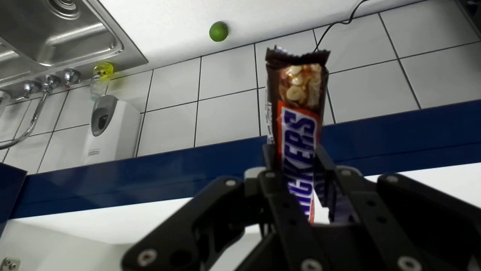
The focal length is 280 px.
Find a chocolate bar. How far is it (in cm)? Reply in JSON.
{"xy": [298, 73], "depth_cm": 13.6}
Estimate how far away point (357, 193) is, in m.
0.104
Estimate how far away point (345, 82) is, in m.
0.761
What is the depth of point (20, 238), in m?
0.476
